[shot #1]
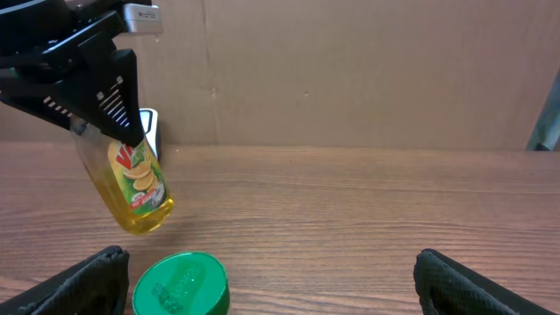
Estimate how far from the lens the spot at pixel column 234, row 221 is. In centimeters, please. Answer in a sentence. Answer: The spot at pixel column 234, row 221 sits 40.5 centimeters from the camera.
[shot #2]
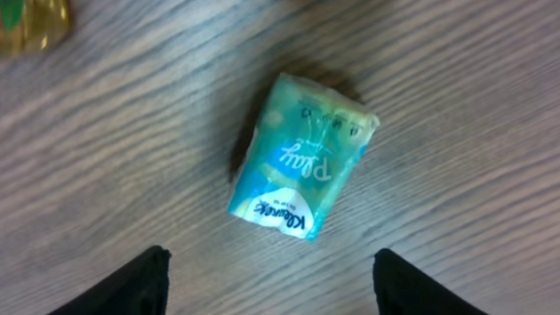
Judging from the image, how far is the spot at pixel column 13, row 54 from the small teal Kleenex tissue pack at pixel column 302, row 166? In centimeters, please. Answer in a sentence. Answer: The vector from the spot at pixel column 13, row 54 to the small teal Kleenex tissue pack at pixel column 302, row 166 has a length of 15.1 centimeters.
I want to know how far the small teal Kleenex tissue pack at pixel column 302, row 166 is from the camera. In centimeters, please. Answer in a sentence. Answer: The camera is separated from the small teal Kleenex tissue pack at pixel column 302, row 166 by 13.5 centimeters.
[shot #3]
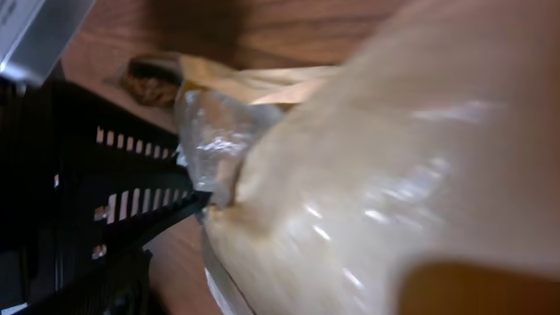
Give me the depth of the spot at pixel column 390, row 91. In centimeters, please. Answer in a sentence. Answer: The range from the camera to the spot at pixel column 390, row 91 is 8.1 centimeters.
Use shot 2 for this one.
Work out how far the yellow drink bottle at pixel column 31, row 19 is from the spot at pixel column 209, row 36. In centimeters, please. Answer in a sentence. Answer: A string stretched from the yellow drink bottle at pixel column 31, row 19 to the spot at pixel column 209, row 36 would measure 8.0 centimeters.
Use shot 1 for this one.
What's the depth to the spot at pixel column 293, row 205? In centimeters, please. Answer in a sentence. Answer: The image puts the spot at pixel column 293, row 205 at a depth of 43.5 centimeters.
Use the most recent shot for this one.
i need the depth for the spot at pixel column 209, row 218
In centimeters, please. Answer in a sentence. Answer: From where the picture was taken, the spot at pixel column 209, row 218 is about 13.6 centimeters away.
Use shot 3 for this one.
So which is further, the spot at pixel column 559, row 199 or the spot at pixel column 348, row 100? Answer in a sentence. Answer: Ranking the spot at pixel column 559, row 199 and the spot at pixel column 348, row 100 by depth, the farther comes out as the spot at pixel column 348, row 100.
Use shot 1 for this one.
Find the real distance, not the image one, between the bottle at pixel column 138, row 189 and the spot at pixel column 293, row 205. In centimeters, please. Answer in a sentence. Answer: The 3D distance between the bottle at pixel column 138, row 189 and the spot at pixel column 293, row 205 comes to 23.1 centimeters.
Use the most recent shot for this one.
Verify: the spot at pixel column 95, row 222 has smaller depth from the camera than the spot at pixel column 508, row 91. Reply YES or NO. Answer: NO.
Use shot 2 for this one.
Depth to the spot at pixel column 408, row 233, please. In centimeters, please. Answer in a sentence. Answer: The spot at pixel column 408, row 233 appears at a camera distance of 18.7 centimeters.
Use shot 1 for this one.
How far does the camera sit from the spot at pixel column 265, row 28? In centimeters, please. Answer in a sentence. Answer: Along the camera's viewing axis, the spot at pixel column 265, row 28 is 53.4 centimeters out.
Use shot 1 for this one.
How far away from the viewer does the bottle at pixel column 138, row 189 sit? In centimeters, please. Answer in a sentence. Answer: The bottle at pixel column 138, row 189 appears at a camera distance of 26.7 centimeters.
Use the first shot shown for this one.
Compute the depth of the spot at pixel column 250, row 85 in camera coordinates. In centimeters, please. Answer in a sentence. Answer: The distance from the camera to the spot at pixel column 250, row 85 comes out to 58.5 centimeters.
